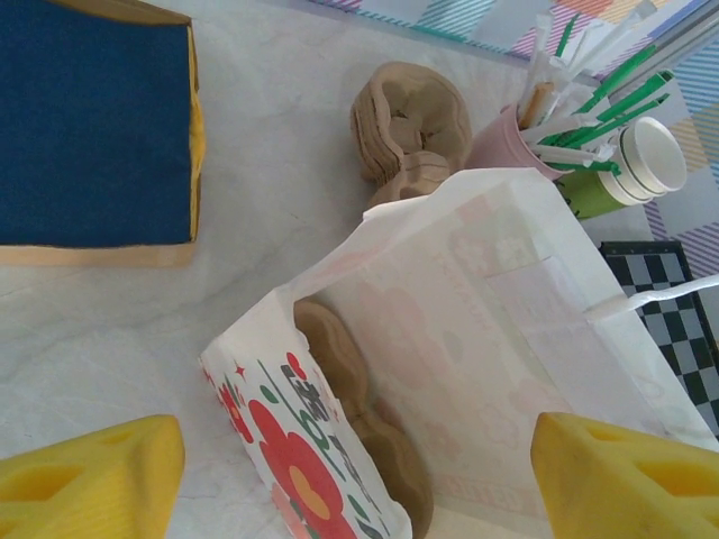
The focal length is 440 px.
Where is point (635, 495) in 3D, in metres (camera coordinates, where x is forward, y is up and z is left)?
(0.061, -0.031, -0.039)

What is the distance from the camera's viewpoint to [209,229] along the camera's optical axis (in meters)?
0.385

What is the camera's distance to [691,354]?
0.573 meters

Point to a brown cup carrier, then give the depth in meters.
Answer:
[371,416], 0.359 meters

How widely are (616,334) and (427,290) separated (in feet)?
0.355

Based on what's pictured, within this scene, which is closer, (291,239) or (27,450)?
(27,450)

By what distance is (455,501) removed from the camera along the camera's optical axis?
35.5cm

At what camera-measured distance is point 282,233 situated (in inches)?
16.30

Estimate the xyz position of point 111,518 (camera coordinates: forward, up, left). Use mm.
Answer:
(68, -39, 38)

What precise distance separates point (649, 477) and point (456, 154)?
39.2 centimetres

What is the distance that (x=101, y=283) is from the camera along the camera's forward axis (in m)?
0.336

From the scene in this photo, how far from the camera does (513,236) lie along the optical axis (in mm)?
191

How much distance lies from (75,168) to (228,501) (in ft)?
0.889

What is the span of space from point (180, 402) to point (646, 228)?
2.322 ft

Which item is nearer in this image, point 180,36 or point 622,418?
point 622,418

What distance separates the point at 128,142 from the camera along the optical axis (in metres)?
0.340

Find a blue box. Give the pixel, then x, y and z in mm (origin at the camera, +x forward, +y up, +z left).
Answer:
(96, 124), at (333, 112, 196)

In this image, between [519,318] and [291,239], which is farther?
[291,239]

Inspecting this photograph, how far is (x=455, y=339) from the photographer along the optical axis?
0.269m
